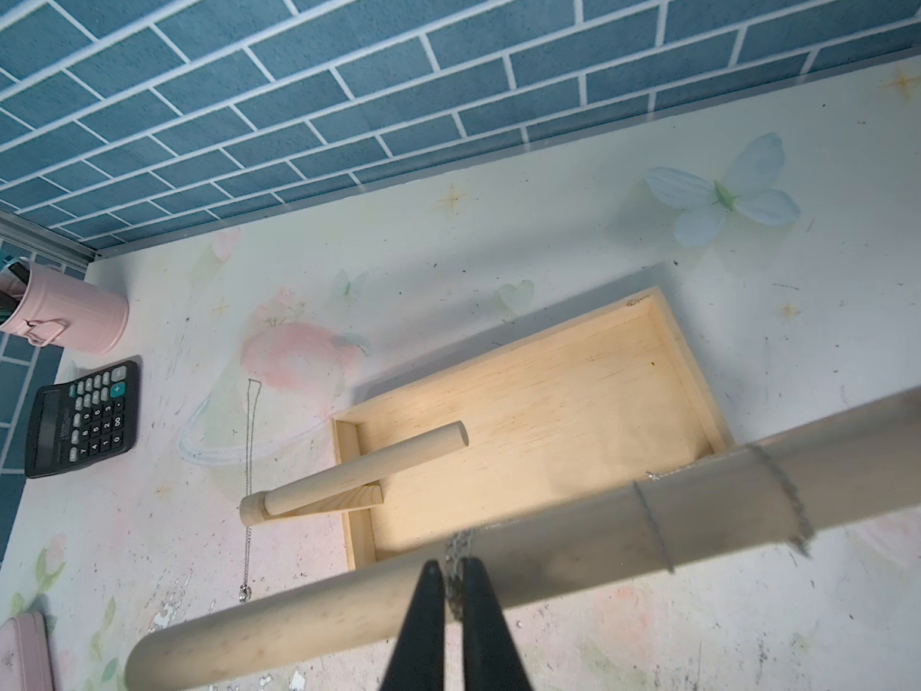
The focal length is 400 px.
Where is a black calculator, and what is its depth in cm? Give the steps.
Pixel: (85, 413)
Endpoints: (26, 439), (137, 403)
Apparent size = √((137 − 26)² + (439 − 403)²) = 117 px
Physical size ≈ 15.7 cm
Distance = focal length × physical size ÷ apparent size = 400 × 15.7 ÷ 117 = 53.7 cm
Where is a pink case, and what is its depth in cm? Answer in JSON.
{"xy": [17, 667], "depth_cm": 45.0}
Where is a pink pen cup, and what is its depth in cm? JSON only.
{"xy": [68, 314], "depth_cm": 53.1}
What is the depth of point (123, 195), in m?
0.57
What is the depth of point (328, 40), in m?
0.36
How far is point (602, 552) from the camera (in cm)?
8.9
